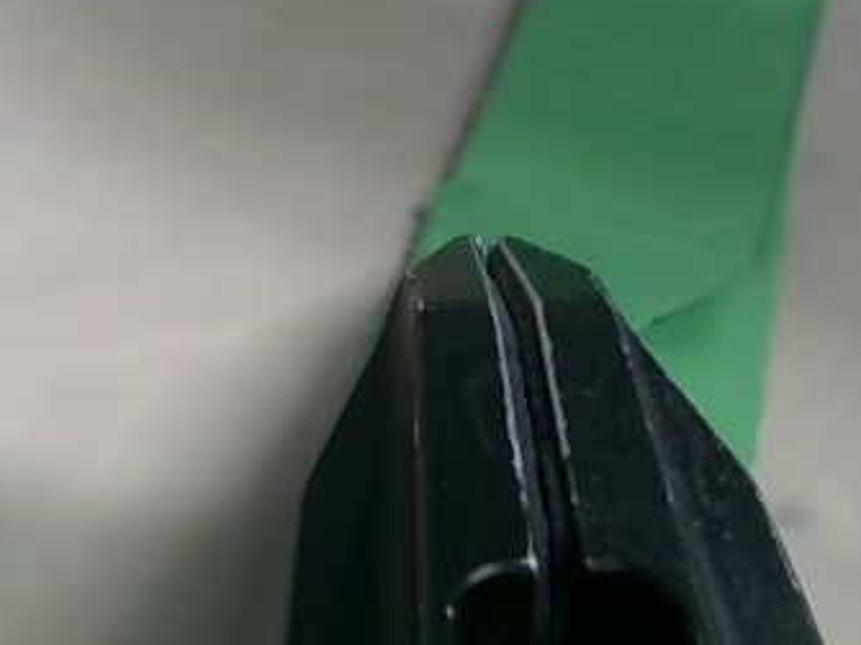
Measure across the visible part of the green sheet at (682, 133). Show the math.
True size ≈ 3.6 cm
Edges: (487, 99), (791, 152)
Size in the image = √((791 - 487)² + (152 - 99)²) = 309 px
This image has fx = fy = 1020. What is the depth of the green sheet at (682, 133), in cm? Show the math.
Depth = focal length · true size / size in the image = 1020 · 3.6 / 309 = 11.9 cm
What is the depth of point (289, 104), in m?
0.11
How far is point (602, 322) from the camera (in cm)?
7.3
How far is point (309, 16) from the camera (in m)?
0.12
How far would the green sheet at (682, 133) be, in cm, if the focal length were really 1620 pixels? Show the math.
Depth = focal length · true size / size in the image = 1620 · 3.6 / 309 = 18.9 cm
